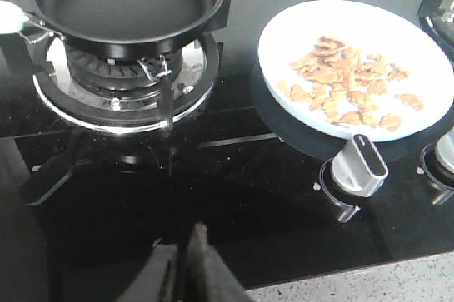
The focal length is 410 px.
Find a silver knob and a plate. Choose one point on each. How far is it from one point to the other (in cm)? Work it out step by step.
Silver knob: at (358, 168), depth: about 30.9 cm
Plate: at (369, 28), depth: about 43.4 cm
Gap in the image plane: about 16.4 cm
Depth gap = 43.4 - 30.9 = 12.5 cm
Distance = sqrt(gap in the image plane^2 + depth gap^2) = sqrt(16.4^2 + 12.5^2) = 20.6 cm
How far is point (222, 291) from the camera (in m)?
0.087
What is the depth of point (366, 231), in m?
0.318
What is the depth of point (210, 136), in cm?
36.3
